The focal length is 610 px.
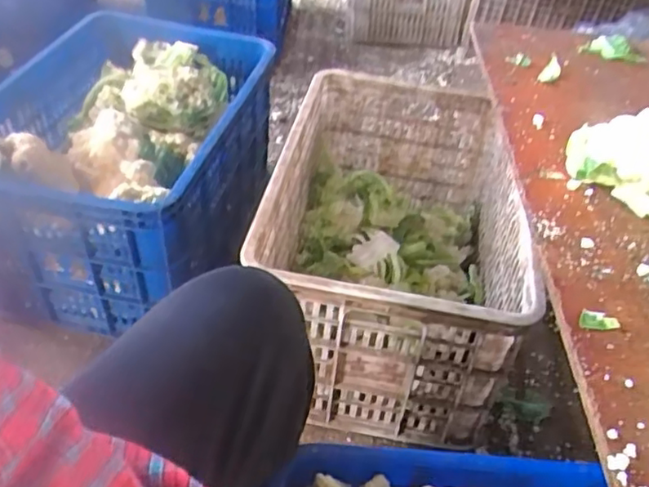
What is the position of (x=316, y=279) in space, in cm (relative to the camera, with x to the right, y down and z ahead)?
(-0.9, 4.1, 69.4)

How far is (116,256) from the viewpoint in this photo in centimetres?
85.0

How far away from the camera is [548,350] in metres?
1.023

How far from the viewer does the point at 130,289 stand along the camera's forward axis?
34.88 inches

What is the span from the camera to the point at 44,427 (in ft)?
0.990

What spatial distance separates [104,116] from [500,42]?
27.13 inches

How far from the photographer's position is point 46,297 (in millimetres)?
956

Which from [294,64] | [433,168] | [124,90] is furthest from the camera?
[294,64]

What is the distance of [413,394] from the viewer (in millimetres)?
819

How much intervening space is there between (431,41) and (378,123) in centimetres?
92.9

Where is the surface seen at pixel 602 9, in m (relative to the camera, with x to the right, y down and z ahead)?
(0.736, -0.619, 1.593)

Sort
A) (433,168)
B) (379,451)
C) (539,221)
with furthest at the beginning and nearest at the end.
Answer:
(433,168)
(539,221)
(379,451)

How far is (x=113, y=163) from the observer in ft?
3.027

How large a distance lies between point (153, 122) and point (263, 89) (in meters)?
0.199

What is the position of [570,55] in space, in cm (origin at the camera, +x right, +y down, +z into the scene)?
(41.9, -32.0, 102.8)

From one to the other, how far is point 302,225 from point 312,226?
0.097 feet

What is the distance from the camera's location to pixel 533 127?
86.4cm

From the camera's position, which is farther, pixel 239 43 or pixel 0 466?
pixel 239 43

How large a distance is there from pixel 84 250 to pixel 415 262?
0.532m

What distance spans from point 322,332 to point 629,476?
388 millimetres

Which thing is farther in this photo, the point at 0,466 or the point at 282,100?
the point at 282,100

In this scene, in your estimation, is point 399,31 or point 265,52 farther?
point 399,31

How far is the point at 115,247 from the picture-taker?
2.764 feet
